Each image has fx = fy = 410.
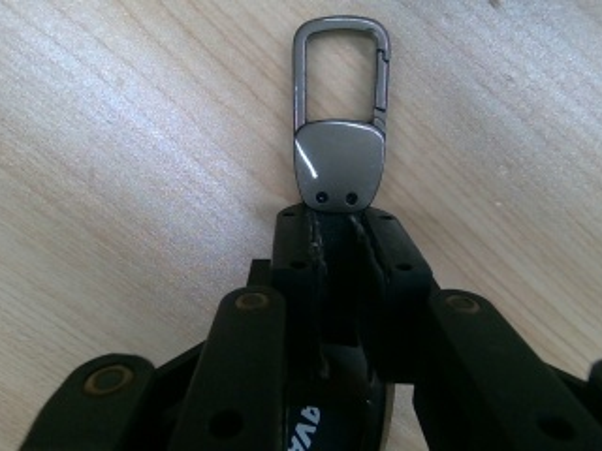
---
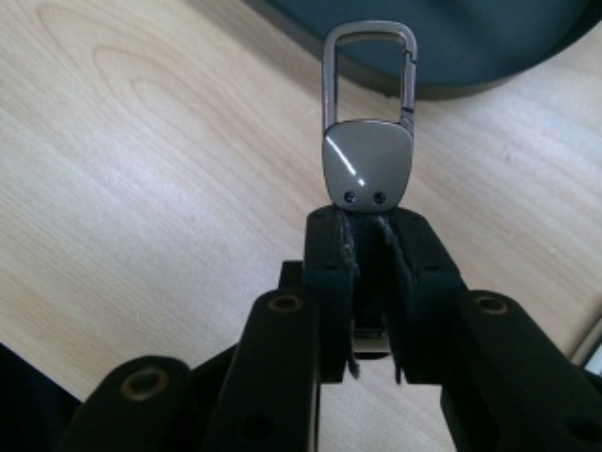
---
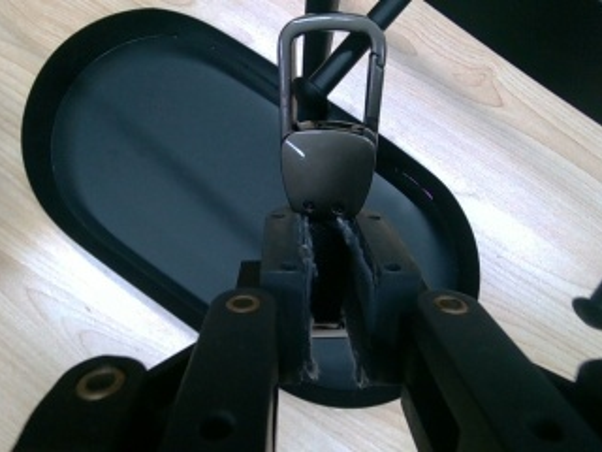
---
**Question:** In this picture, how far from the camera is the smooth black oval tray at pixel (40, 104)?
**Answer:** 249 mm

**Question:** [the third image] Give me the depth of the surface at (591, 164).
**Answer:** 274 mm

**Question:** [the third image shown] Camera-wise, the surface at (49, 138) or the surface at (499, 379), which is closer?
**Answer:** the surface at (499, 379)

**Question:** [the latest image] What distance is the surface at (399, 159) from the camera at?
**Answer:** 251 mm

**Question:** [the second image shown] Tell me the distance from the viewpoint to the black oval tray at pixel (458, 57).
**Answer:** 170 mm

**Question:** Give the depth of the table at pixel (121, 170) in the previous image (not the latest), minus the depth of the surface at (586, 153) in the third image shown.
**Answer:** -85 mm

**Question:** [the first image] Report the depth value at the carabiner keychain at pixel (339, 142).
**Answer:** 81 mm

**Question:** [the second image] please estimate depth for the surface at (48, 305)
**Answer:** 199 mm

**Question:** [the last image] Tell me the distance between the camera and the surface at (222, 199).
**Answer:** 265 mm

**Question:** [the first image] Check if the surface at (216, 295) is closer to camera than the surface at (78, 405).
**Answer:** no

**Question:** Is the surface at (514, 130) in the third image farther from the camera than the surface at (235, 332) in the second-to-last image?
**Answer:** yes

